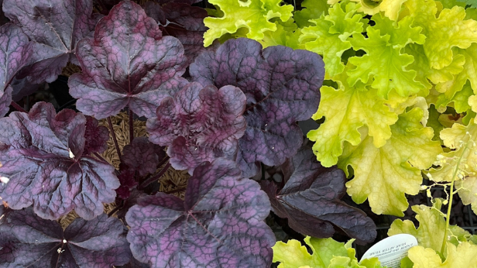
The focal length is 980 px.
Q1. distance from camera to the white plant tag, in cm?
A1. ~60.0 cm.

